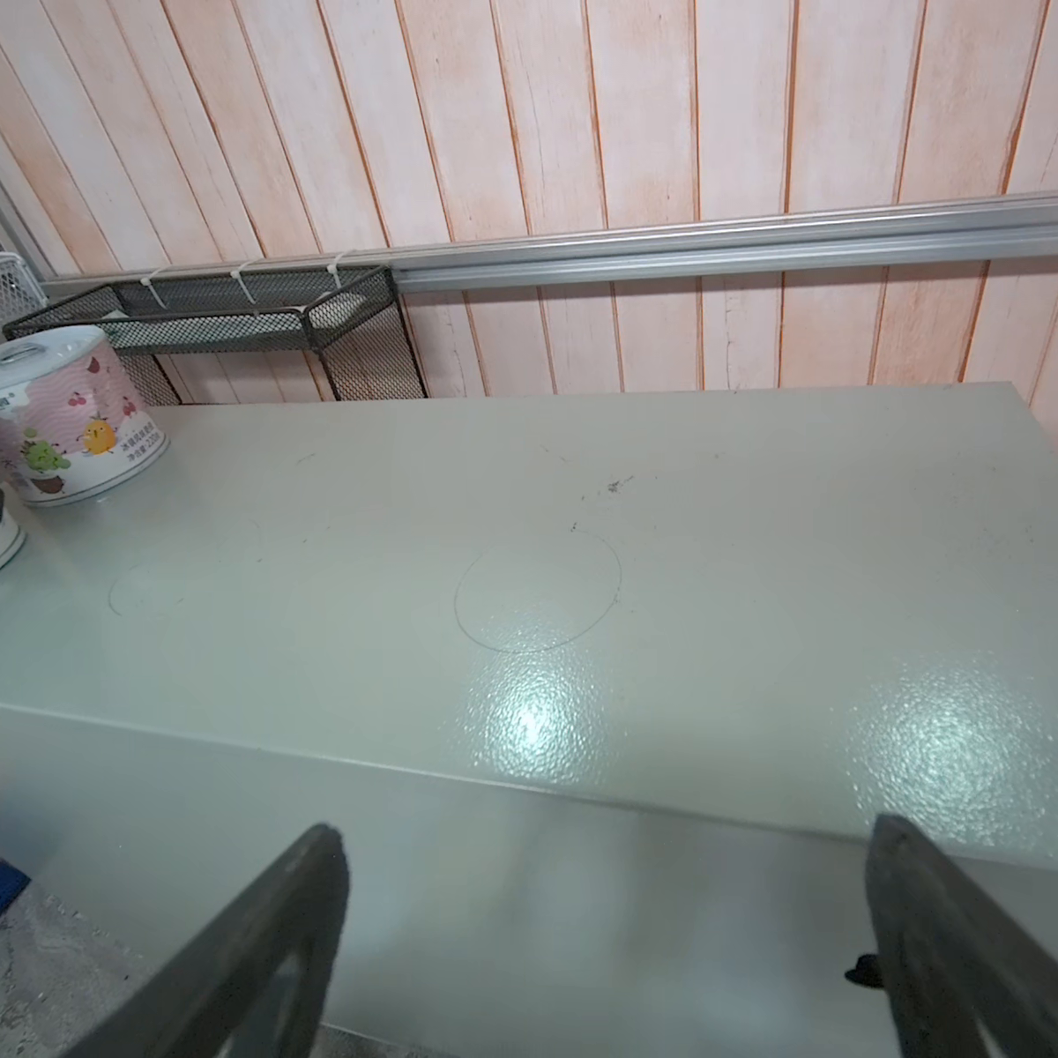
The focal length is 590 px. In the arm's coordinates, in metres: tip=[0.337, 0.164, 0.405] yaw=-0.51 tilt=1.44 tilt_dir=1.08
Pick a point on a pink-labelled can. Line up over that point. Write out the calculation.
Pink-labelled can: pixel (46, 398)
Where the gripper would land: (622, 975)
Offset right in the image ≈ -0.262 m
Offset up in the image ≈ 0.219 m
Image right, in the arm's axes = (cos(yaw), sin(yaw)) = (cos(-0.51), sin(-0.51)) = (0.873, -0.488)
Image up, in the arm's axes = (-sin(yaw), cos(yaw)) = (0.488, 0.873)
Move = offset right · image right + offset up · image up = -0.262 · (0.873, -0.488) + 0.219 · (0.488, 0.873) = (-0.122, 0.319) m
Target = tip + move = (0.337, 0.164) + (-0.122, 0.319) = (0.215, 0.483) m
Distance to move = √((-0.122)² + 0.319²) = 0.342 m
Already lined up (within 0.02 m)? 0.342 ≥ 0.02, so no
